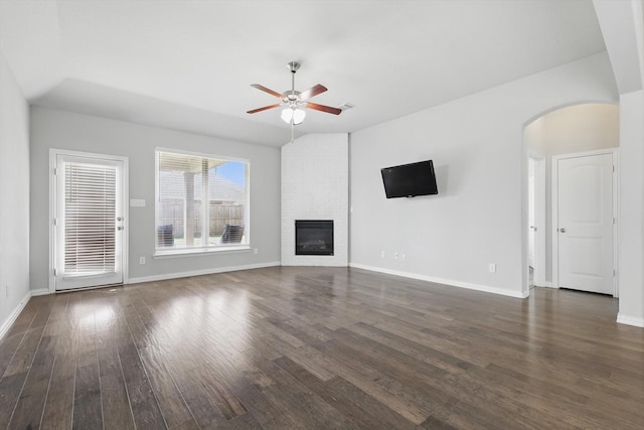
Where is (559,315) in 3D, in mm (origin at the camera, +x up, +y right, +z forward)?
(-1157, 2736, 3506)

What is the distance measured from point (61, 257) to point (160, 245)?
4.52 feet

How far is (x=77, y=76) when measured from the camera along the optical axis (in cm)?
383

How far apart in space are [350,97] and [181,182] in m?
3.53

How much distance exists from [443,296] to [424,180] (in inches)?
74.3

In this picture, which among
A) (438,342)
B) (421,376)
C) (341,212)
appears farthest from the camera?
(341,212)

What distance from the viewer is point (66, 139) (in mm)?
4621

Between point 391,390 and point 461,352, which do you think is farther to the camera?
point 461,352

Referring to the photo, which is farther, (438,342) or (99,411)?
(438,342)

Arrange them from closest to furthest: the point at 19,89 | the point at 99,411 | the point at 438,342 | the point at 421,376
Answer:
the point at 99,411
the point at 421,376
the point at 438,342
the point at 19,89

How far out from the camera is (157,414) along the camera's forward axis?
5.73ft

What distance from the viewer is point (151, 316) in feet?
11.3

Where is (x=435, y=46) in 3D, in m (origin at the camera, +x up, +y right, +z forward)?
(1.82, 1.23, 3.30)

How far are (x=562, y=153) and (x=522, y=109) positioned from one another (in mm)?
1305

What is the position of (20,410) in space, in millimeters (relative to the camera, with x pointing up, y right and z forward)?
(-1143, -1765, 1786)

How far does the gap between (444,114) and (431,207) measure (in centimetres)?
156

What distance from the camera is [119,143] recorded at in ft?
16.6

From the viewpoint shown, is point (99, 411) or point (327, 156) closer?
point (99, 411)

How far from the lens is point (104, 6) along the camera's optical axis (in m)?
2.61

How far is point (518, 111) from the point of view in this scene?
4.19 meters

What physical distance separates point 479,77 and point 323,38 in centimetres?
227

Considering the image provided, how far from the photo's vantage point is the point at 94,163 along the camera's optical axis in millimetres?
4848

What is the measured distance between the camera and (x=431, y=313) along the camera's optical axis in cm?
354
